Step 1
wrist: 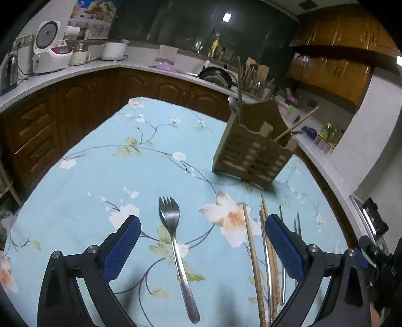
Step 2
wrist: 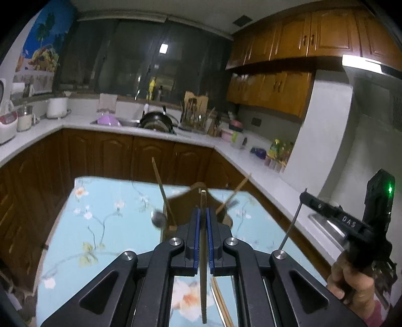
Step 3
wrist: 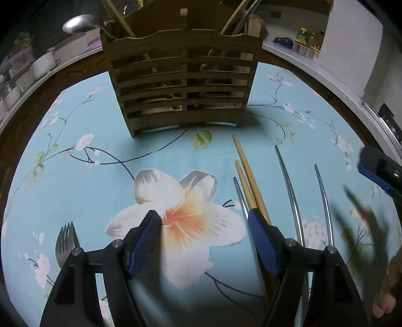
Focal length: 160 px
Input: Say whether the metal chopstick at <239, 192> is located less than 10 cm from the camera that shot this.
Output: no
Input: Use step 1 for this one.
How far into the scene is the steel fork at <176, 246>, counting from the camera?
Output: approximately 19.0 cm
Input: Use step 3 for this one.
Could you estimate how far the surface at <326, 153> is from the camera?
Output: approximately 17.6 cm
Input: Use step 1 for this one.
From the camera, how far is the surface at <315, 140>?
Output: approximately 113.7 cm
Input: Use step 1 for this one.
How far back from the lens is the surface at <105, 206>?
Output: approximately 18.9 cm
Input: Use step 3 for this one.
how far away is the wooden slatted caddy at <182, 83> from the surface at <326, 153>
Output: approximately 21.0 cm
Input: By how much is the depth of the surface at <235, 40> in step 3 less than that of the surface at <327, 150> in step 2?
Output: 67.6 cm
